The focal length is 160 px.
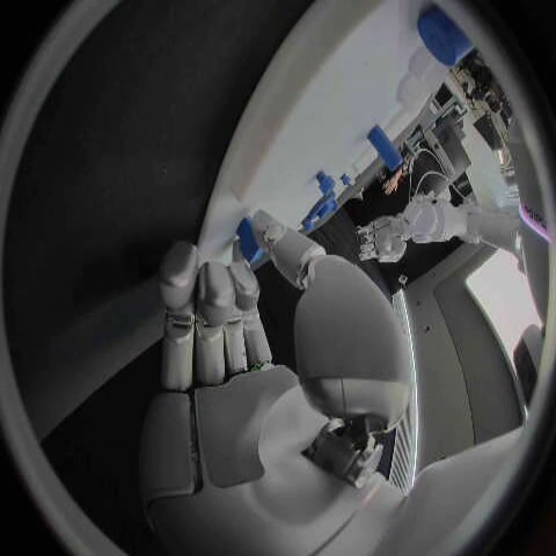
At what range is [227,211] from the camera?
0.094m

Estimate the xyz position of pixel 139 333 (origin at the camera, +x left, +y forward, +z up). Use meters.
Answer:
(0.148, 0.131, -0.050)

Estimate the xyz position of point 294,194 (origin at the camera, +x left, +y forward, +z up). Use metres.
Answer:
(-0.016, 0.113, 0.051)

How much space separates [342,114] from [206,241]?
10.6 cm

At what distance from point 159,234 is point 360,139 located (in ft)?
0.556

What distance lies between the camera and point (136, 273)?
0.243 ft

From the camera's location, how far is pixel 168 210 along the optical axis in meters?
0.064

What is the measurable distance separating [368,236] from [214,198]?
39.5cm

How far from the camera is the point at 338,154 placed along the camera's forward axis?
10.8 cm

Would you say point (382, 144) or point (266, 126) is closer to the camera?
point (266, 126)

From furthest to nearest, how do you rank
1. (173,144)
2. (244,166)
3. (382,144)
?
(382,144) > (244,166) > (173,144)

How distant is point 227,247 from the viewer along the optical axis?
13.9 centimetres

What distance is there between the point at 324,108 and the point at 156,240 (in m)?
0.100

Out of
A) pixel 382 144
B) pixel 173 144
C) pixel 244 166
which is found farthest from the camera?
pixel 382 144

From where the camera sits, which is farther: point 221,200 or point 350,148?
point 350,148

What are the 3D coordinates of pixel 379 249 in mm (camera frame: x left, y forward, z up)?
(-270, 342, 56)

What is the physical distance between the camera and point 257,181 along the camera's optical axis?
0.221ft

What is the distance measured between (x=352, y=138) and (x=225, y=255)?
0.464 feet

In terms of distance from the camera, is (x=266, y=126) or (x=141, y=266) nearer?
(x=266, y=126)

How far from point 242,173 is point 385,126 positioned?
0.237 m

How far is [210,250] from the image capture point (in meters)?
0.118

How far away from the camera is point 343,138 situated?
0.087 metres

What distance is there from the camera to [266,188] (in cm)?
7.8
